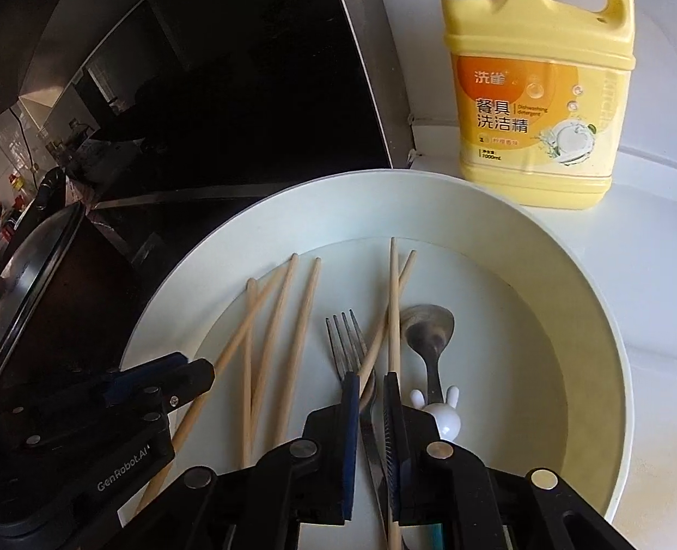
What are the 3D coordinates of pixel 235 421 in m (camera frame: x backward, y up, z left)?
(-0.199, -0.094, 0.070)

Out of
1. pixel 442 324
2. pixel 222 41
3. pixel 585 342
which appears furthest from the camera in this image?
pixel 222 41

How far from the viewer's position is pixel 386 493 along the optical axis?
14.2 centimetres

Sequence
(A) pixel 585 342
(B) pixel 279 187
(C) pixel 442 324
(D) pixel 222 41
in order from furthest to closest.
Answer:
1. (B) pixel 279 187
2. (D) pixel 222 41
3. (C) pixel 442 324
4. (A) pixel 585 342

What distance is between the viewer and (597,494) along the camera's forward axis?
0.260ft

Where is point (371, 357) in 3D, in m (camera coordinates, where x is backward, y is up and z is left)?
(-0.186, -0.047, -0.019)

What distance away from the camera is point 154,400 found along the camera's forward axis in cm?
11.8

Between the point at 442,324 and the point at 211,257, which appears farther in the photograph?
the point at 211,257

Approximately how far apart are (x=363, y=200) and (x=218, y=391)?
0.169 meters

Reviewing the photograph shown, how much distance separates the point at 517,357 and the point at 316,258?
0.518 ft

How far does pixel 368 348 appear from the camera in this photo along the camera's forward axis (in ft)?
0.643

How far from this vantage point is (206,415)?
0.208 metres

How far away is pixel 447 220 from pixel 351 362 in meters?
0.110

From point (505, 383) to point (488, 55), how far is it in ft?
0.674

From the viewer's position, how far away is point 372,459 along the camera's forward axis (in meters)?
0.156

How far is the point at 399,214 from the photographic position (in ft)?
0.751

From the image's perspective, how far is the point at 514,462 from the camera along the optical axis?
13.4 cm

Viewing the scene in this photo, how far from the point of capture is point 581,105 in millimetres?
163

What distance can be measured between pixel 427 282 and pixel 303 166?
201mm

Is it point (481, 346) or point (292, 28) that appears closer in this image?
point (481, 346)

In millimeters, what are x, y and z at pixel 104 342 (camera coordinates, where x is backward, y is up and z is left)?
(-210, -46, 183)

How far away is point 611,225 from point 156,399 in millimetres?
344
